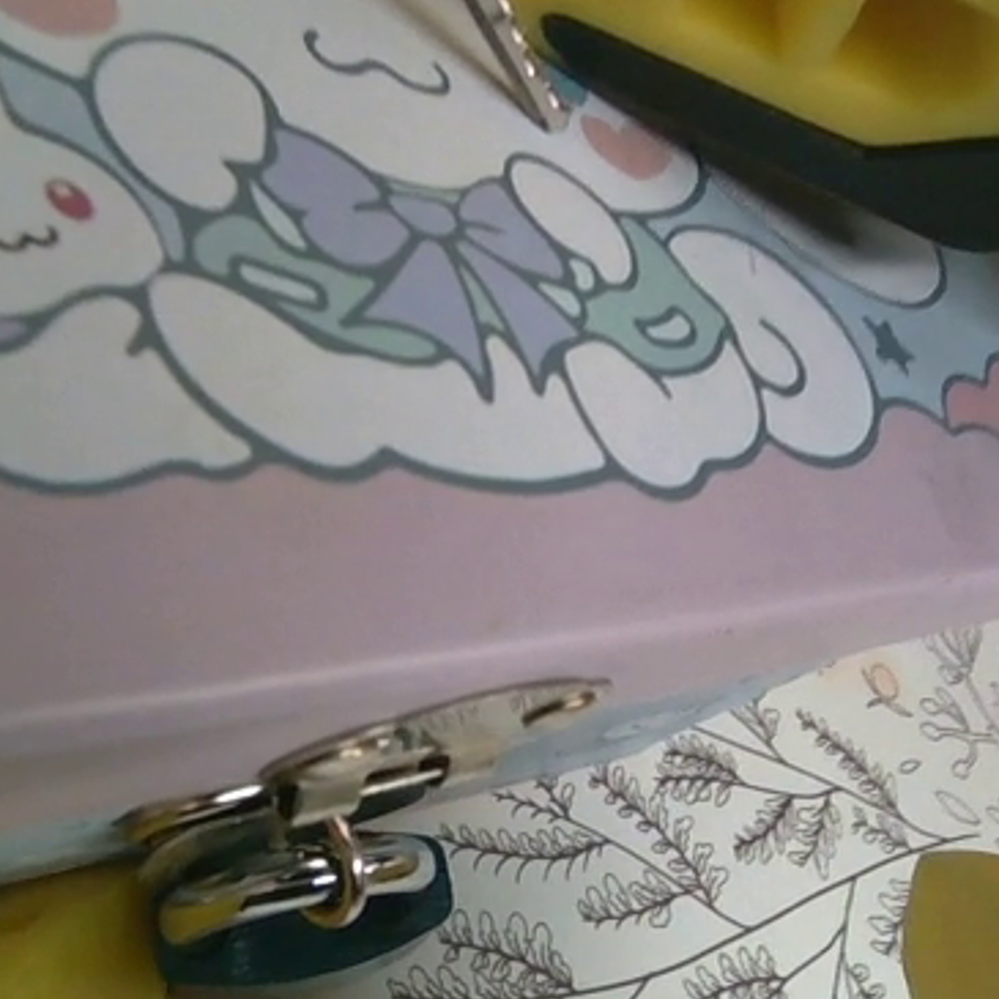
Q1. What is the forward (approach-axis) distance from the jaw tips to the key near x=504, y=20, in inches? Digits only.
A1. 0.4

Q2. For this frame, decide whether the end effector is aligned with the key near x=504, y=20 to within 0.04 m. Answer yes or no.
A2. No

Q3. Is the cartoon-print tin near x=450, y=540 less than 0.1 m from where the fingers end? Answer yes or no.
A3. Yes

